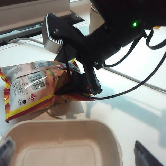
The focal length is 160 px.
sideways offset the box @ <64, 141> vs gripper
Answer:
Approximately 3.6 cm left.
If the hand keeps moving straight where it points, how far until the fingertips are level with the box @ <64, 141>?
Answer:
14.0 cm in the pointing direction.
